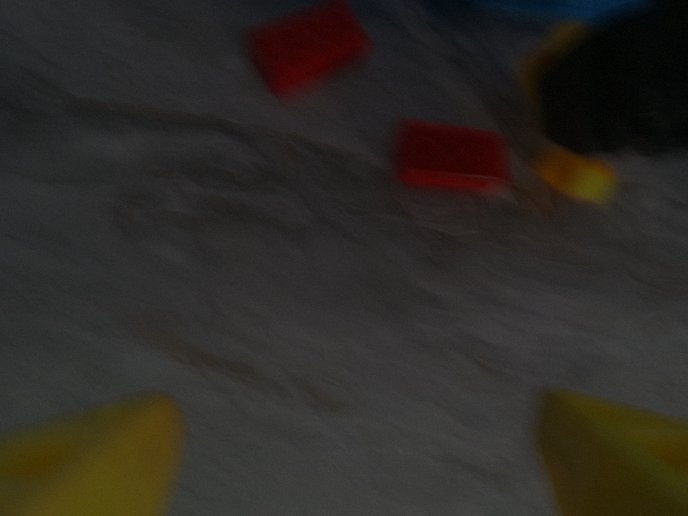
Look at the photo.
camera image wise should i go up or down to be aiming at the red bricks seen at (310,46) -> I'd say up.
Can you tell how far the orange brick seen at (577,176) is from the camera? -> Estimated at 248mm.
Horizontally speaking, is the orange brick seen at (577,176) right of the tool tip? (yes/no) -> Yes.
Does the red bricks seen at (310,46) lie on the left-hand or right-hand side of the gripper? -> Hmm, left.
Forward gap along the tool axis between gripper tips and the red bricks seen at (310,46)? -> Looks like 193mm.
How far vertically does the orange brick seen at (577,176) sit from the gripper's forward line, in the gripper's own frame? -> Around 8mm up, I think.
